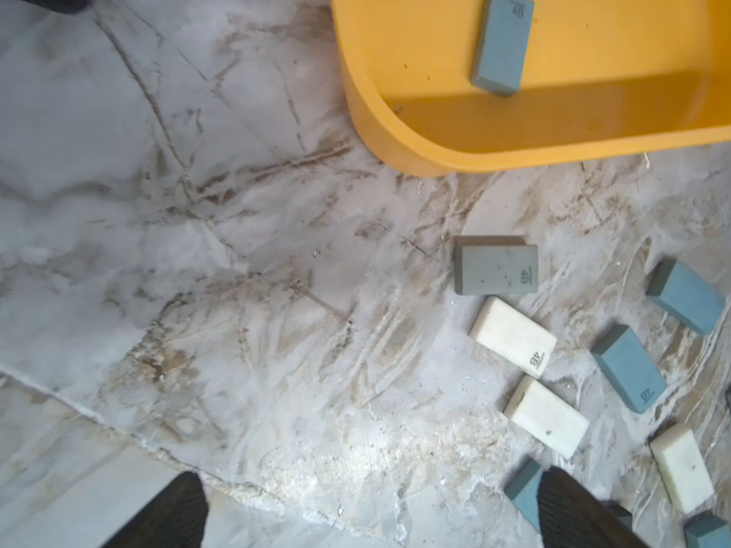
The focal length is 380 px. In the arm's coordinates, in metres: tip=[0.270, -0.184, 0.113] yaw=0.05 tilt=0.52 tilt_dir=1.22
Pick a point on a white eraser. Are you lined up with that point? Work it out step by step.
White eraser: at (503, 329)
Spot straight below the gripper: (329, 379)
Error right in the image ~ 0.090 m
Error up in the image ~ 0.023 m
Image right, in the arm's axes = (cos(yaw), sin(yaw)) = (cos(0.05), sin(0.05)) = (0.999, 0.050)
Image up, in the arm's axes = (-sin(yaw), cos(yaw)) = (-0.050, 0.999)
Move = error right * image right + error up * image up = 0.090 * (0.999, 0.050) + 0.023 * (-0.050, 0.999) = (0.089, 0.027) m
Goal = tip + move = (0.270, -0.184) + (0.089, 0.027) = (0.359, -0.157) m
Length of the move = sqrt(0.089**2 + 0.027**2) = 0.093 m
Lined up (within 0.02 m)? 0.093 >= 0.02, so no
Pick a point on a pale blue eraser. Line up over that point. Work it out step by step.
Pale blue eraser: at (507, 10)
Spot straight below the gripper: (329, 379)
Error right in the image ~ 0.088 m
Error up in the image ~ 0.174 m
Image right, in the arm's axes = (cos(yaw), sin(yaw)) = (cos(0.05), sin(0.05)) = (0.999, 0.050)
Image up, in the arm's axes = (-sin(yaw), cos(yaw)) = (-0.050, 0.999)
Move = error right * image right + error up * image up = 0.088 * (0.999, 0.050) + 0.174 * (-0.050, 0.999) = (0.079, 0.178) m
Goal = tip + move = (0.270, -0.184) + (0.079, 0.178) = (0.349, -0.006) m
Length of the move = sqrt(0.079**2 + 0.178**2) = 0.195 m
Lined up already (within 0.02 m)? 0.195 >= 0.02, so no
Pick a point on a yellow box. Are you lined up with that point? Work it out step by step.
Yellow box: at (699, 26)
Spot straight below the gripper: (329, 379)
Error right in the image ~ 0.216 m
Error up in the image ~ 0.185 m
Image right, in the arm's axes = (cos(yaw), sin(yaw)) = (cos(0.05), sin(0.05)) = (0.999, 0.050)
Image up, in the arm's axes = (-sin(yaw), cos(yaw)) = (-0.050, 0.999)
Move = error right * image right + error up * image up = 0.216 * (0.999, 0.050) + 0.185 * (-0.050, 0.999) = (0.207, 0.196) m
Goal = tip + move = (0.270, -0.184) + (0.207, 0.196) = (0.477, 0.012) m
Length of the move = sqrt(0.207**2 + 0.196**2) = 0.285 m
Lined up (within 0.02 m)? 0.285 >= 0.02, so no
